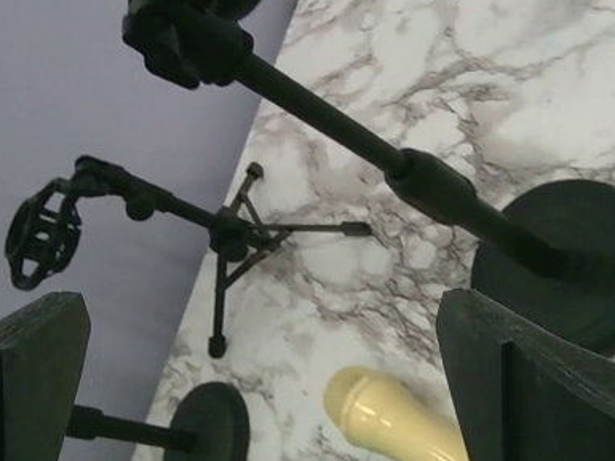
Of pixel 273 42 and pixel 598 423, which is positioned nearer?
pixel 598 423

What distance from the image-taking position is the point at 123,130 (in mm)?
654

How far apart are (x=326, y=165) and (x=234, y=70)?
0.364 metres

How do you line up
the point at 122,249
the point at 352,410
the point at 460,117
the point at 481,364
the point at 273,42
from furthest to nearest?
the point at 273,42 → the point at 122,249 → the point at 460,117 → the point at 352,410 → the point at 481,364

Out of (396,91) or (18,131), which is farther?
(18,131)

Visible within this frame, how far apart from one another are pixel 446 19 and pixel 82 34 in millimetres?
358

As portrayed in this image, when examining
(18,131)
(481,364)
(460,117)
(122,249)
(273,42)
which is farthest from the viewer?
(273,42)

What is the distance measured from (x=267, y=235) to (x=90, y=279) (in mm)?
212

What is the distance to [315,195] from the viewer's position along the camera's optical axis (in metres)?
0.562

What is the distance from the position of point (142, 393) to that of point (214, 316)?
0.183 metres

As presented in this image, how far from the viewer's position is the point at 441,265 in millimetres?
430

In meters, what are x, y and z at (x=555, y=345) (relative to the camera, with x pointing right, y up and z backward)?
(0.041, -0.019, -0.105)

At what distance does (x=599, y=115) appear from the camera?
1.249 ft

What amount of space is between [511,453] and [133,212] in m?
0.400

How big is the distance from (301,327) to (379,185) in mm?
131

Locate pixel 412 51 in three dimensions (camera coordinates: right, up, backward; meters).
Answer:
(0.089, 0.152, -0.535)

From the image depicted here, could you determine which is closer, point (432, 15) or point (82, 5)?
point (432, 15)

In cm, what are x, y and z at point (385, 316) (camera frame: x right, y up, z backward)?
(5.5, -6.1, -45.0)

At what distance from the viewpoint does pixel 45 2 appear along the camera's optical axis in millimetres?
599

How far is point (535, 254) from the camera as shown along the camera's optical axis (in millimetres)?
334

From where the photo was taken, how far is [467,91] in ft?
1.543

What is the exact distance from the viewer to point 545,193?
1.212ft

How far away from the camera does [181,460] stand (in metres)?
0.537
